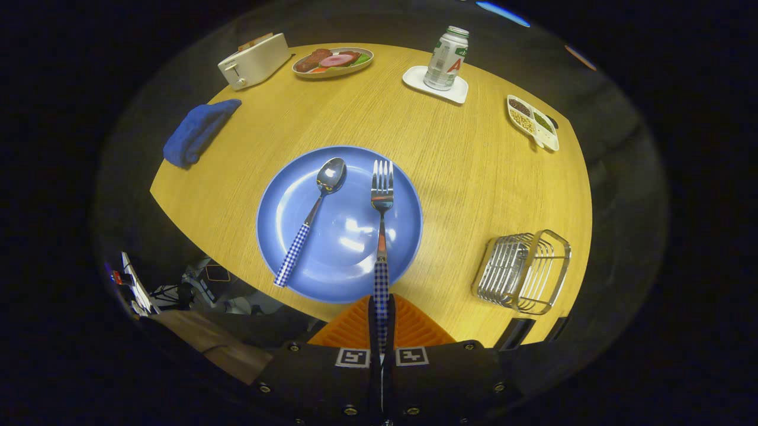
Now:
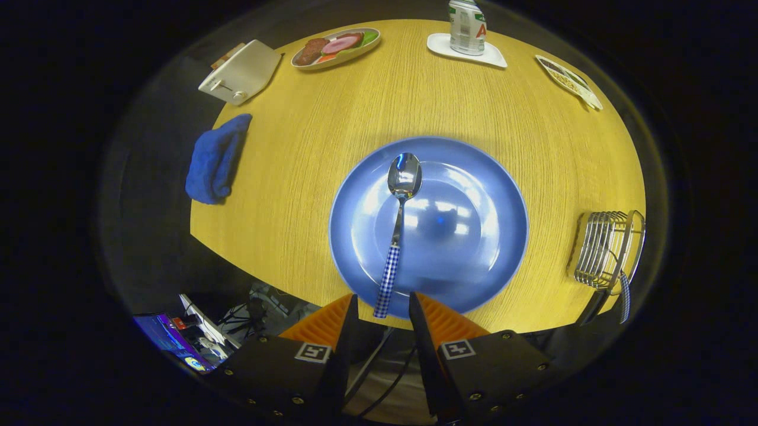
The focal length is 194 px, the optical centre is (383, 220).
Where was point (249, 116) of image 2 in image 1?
[239, 102]
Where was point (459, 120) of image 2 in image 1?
[393, 142]
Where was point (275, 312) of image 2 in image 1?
[202, 299]
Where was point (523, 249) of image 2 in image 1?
[414, 249]
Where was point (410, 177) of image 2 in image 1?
[334, 175]
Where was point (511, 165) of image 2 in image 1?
[424, 183]
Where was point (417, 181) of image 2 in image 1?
[340, 181]
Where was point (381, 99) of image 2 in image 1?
[341, 115]
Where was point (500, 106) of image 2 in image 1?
[436, 136]
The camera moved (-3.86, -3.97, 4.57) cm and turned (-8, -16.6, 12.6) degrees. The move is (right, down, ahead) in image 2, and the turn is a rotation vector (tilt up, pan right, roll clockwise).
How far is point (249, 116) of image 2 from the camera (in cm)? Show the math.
Match in image 1: (239, 102)
Lens distortion: too large to triangulate
Depth ~ 27.8 cm
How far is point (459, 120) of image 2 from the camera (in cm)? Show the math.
Match in image 1: (393, 142)
Lens distortion: too large to triangulate
Depth ~ 19.9 cm
